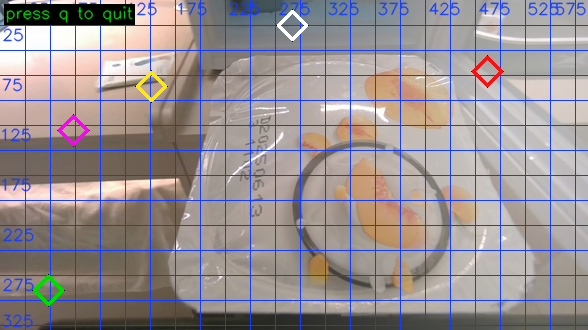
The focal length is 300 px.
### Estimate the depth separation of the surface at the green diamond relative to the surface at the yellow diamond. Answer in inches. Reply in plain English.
10.8in behind.

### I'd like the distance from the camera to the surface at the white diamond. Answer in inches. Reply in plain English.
20.3in.

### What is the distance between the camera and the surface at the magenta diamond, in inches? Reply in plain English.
The surface at the magenta diamond sits about 16.1in away.

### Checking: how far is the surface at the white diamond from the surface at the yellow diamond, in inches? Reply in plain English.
I get 10.1in.

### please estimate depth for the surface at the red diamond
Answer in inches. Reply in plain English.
Around 14.2in.

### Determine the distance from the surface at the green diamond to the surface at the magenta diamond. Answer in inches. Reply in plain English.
roughly 23.5in

